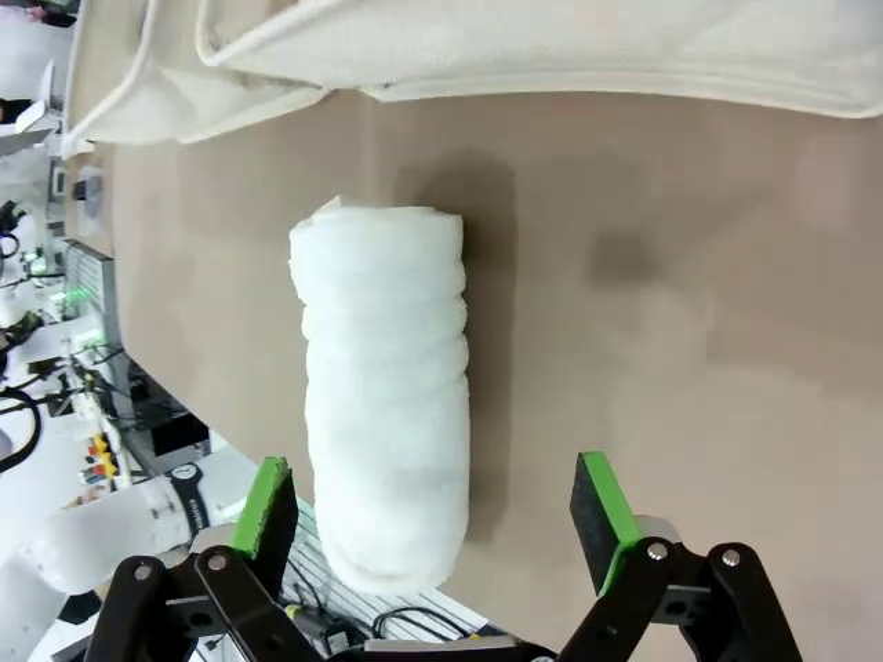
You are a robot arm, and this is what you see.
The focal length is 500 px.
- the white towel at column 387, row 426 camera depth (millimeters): 221
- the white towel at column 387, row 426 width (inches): 3.1
